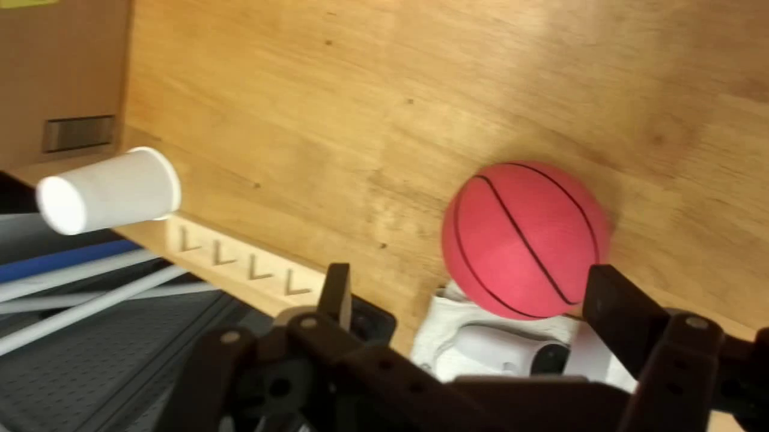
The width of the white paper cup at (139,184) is 7 cm.
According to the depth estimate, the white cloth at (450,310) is 42 cm from the camera.
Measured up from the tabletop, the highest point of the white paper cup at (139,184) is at 11 cm.
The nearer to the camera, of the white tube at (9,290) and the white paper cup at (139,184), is the white paper cup.
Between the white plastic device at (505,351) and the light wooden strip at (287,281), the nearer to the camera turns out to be the white plastic device.
